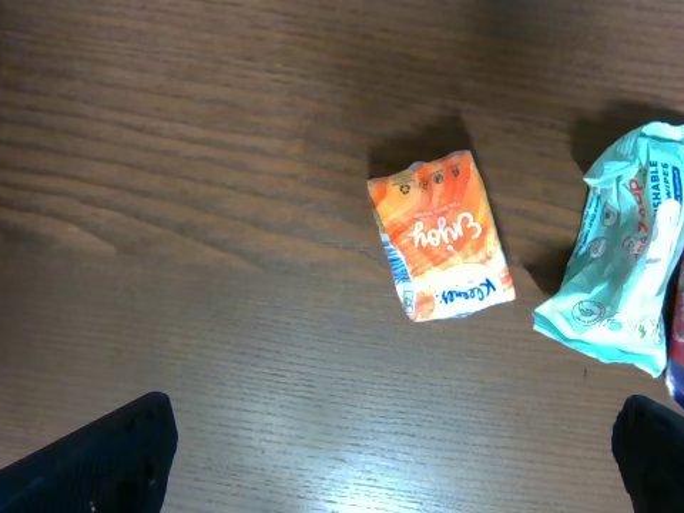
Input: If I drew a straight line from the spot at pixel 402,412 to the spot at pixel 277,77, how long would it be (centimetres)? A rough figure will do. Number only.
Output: 19
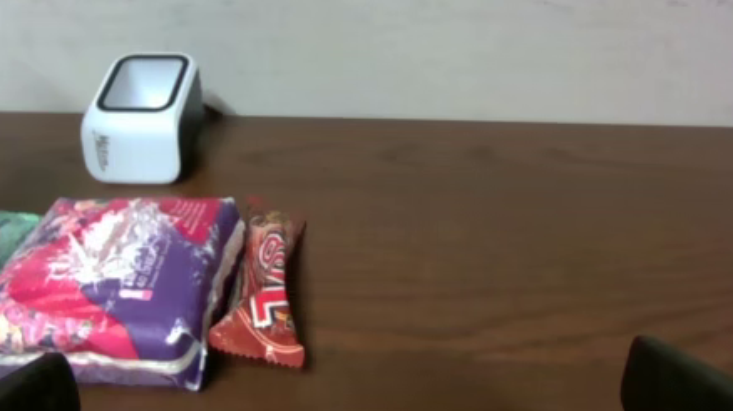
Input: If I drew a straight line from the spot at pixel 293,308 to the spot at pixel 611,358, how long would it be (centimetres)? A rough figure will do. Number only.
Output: 19
